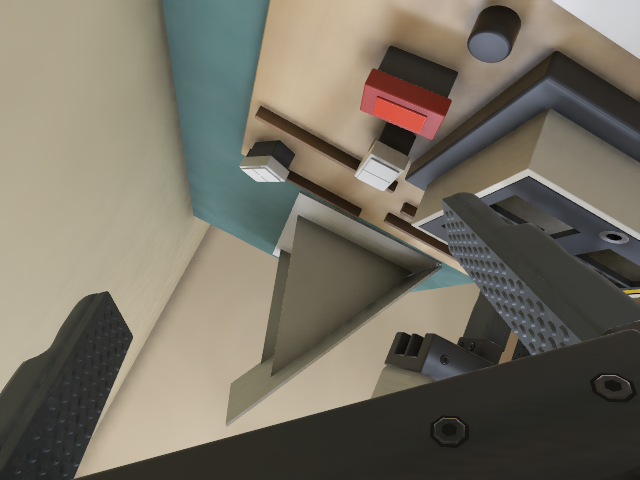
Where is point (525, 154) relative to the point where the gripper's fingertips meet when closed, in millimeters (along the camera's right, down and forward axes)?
(106, -49, 57)

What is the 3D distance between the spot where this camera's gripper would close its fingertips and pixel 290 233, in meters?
0.574

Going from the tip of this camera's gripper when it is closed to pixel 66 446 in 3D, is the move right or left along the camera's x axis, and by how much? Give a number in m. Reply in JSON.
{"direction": "left", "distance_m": 0.047}

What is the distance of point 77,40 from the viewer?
0.822 feet

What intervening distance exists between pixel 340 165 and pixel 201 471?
33.0cm

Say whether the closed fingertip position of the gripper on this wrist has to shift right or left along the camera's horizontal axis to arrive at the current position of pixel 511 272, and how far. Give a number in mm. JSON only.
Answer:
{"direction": "right", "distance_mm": 56}

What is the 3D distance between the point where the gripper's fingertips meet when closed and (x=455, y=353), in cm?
11.2

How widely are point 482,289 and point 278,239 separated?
694 mm

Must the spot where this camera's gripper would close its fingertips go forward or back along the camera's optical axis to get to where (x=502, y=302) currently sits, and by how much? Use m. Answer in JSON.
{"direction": "back", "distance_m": 0.036}

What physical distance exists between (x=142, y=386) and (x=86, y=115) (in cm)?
114.7

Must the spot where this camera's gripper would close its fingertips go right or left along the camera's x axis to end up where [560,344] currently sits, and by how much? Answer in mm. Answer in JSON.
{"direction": "right", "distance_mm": 59}

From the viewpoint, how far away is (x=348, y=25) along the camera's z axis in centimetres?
24.1

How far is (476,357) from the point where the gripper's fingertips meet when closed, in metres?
0.122

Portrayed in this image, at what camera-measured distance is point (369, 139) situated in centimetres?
33.8

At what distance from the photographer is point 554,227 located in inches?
11.85

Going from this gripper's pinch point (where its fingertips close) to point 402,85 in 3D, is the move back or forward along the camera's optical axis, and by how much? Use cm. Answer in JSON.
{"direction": "forward", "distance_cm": 8.0}

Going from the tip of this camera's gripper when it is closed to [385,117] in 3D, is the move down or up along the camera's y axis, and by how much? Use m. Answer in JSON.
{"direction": "up", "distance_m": 0.076}

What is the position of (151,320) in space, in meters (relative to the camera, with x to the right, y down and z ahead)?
(-0.440, 0.210, 1.194)

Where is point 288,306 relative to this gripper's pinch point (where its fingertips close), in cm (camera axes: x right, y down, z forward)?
(-2.8, 7.6, 43.6)

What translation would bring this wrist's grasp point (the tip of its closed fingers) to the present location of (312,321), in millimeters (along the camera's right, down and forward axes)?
(3, 95, 438)
